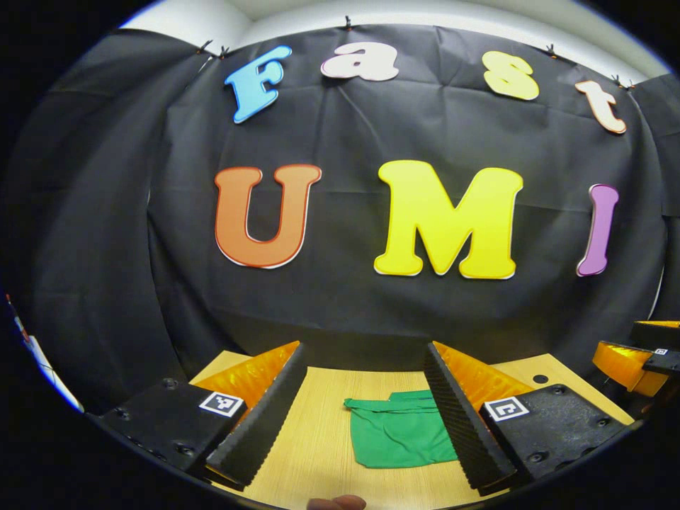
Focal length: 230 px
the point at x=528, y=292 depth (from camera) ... 42.3 cm.
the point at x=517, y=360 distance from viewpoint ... 45.8 cm.
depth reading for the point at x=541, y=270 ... 40.7 cm.
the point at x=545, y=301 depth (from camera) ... 41.0 cm.
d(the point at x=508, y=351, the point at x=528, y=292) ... 20.7 cm.
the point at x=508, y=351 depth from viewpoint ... 45.4 cm.
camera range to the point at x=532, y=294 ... 42.0 cm.
